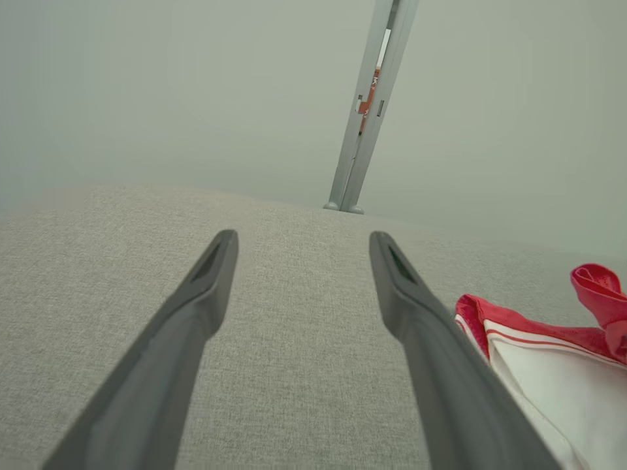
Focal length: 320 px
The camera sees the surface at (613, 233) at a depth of 93.6 cm.
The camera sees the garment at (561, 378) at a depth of 25.7 cm.
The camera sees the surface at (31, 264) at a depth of 26.5 cm.
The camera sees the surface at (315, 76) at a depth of 66.6 cm.
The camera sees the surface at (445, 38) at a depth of 65.2 cm.
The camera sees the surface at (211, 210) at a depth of 40.0 cm.
